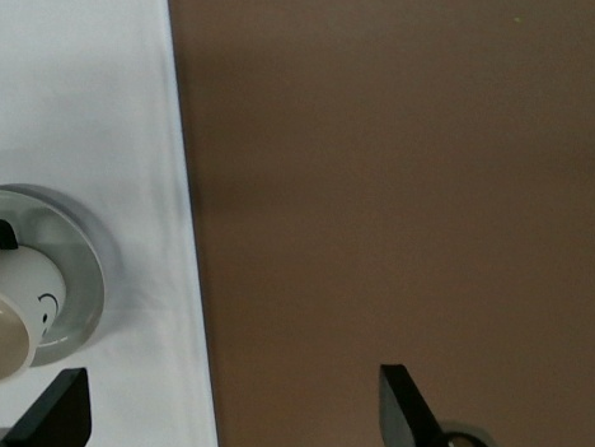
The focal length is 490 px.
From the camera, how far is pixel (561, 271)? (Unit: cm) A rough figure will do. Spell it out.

Forty-eight centimetres.

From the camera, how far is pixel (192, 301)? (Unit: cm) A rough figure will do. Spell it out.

Forty-eight centimetres.

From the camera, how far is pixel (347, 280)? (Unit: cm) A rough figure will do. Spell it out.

Forty-eight centimetres.

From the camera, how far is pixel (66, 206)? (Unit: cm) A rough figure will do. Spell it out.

Forty-four centimetres.

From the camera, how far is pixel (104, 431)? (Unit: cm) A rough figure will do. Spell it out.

Fifty-three centimetres.

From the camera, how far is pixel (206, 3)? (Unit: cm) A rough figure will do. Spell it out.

Thirty-eight centimetres.

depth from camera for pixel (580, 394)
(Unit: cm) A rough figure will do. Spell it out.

Fifty-four centimetres.

